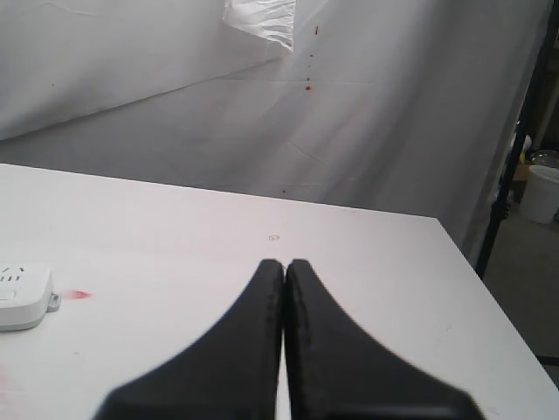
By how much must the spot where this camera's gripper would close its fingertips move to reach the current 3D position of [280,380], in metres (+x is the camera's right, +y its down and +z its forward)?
(0.000, 0.127, 0.251)

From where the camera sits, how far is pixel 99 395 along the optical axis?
33.7cm

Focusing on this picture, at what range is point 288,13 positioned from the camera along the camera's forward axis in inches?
34.62

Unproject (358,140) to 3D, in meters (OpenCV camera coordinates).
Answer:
(0.189, -0.123, 1.027)

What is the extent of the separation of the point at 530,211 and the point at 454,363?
8.247ft

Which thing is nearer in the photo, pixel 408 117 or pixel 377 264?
pixel 377 264

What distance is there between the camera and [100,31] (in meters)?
0.912

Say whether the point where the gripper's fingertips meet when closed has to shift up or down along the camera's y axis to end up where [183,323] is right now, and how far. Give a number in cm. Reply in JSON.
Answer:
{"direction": "down", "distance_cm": 9.4}

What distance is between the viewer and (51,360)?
35.9 centimetres

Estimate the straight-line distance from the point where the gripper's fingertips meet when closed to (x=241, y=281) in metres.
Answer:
0.386

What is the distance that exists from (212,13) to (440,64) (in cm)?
51.3

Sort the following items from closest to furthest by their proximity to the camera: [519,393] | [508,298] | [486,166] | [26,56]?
[519,393] < [26,56] < [486,166] < [508,298]

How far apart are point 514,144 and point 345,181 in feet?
1.308

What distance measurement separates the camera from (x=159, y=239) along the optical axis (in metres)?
0.553

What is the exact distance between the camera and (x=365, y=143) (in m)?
1.031

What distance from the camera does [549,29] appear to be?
0.934m

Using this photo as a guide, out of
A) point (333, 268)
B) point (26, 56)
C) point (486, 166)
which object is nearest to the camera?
point (333, 268)

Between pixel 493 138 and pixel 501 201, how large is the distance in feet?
0.518

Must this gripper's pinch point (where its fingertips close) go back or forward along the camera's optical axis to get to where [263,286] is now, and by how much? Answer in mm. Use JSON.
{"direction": "back", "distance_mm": 23}

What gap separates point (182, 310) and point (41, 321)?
0.415 ft

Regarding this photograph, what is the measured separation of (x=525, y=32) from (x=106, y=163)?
3.248ft

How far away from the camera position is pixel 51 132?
0.989 m

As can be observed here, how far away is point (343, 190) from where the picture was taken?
3.516 feet

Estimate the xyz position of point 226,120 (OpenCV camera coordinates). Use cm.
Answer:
(-12.2, -16.6, 99.6)

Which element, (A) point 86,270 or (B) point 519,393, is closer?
(B) point 519,393

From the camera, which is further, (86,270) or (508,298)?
(508,298)

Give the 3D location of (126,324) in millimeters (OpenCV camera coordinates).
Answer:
(-144, 124, 409)
